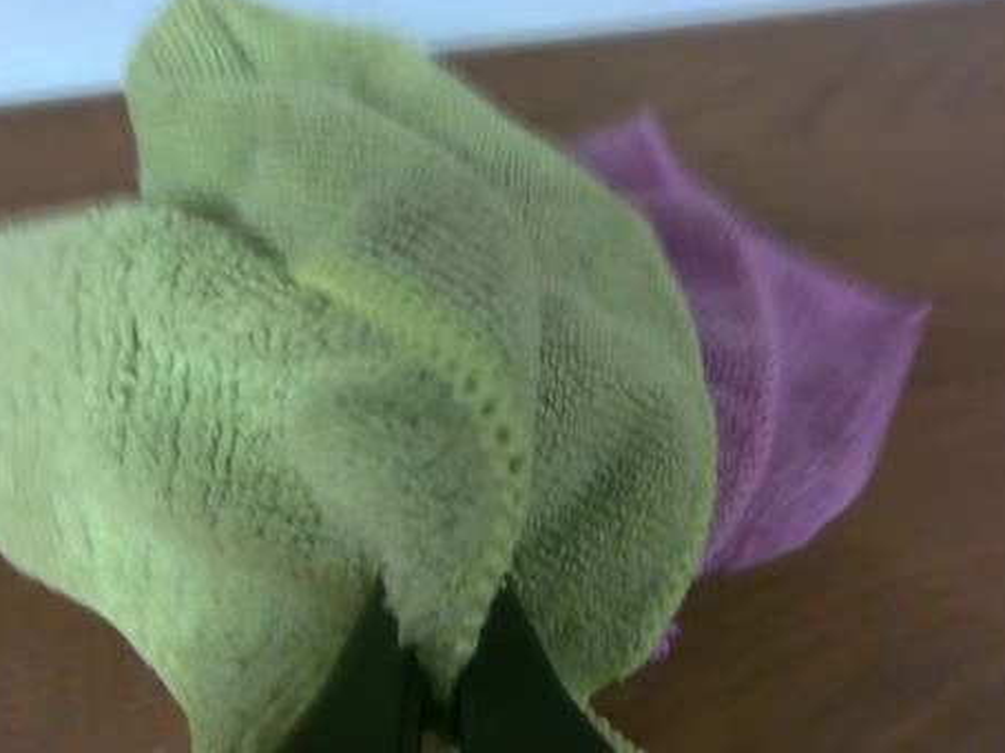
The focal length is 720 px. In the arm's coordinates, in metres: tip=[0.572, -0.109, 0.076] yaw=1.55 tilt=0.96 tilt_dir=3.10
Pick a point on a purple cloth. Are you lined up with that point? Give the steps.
Purple cloth: pixel (806, 335)
Going straight down, the gripper lands at: (422, 680)
Error right in the picture: about 0.107 m
Error up in the picture: about 0.088 m
Picture right, in the arm's axes = (cos(yaw), sin(yaw)) = (cos(1.55), sin(1.55)) = (0.021, 1.000)
Picture up, in the arm's axes = (-sin(yaw), cos(yaw)) = (-1.000, 0.021)
Move = error right * picture right + error up * picture up = 0.107 * (0.021, 1.000) + 0.088 * (-1.000, 0.021) = (-0.086, 0.109) m
Target = tip + move = (0.572, -0.109) + (-0.086, 0.109) = (0.486, 0.000) m
Distance to move = sqrt((-0.086)^2 + 0.109^2) = 0.139 m
Lined up (within 0.02 m)? 0.139 >= 0.02, so no
